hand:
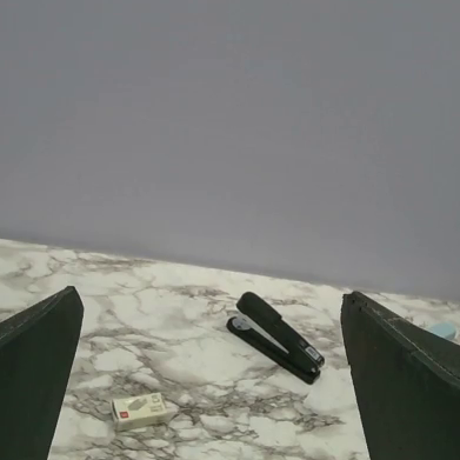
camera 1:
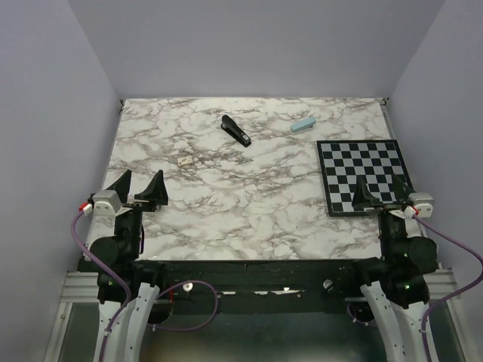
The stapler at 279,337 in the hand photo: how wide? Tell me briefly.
Something like 0.054 m.
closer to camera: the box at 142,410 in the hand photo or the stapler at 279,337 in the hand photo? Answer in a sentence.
The box is closer to the camera.
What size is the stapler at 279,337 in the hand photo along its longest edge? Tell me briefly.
Estimated 0.139 m.
